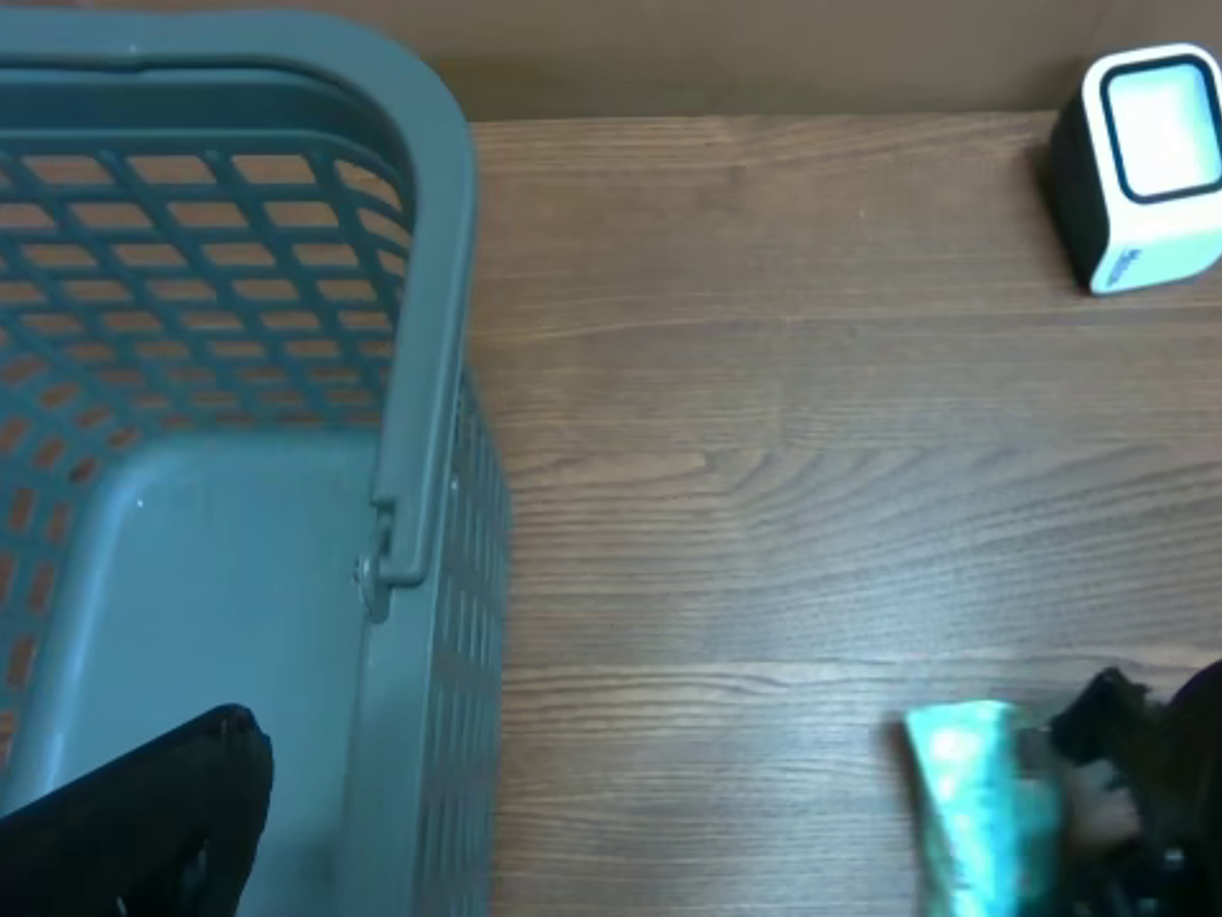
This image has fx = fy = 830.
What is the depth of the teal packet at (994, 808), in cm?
40.3
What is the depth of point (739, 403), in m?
0.51
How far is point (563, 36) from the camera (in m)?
0.54
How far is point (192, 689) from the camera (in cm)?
44.4
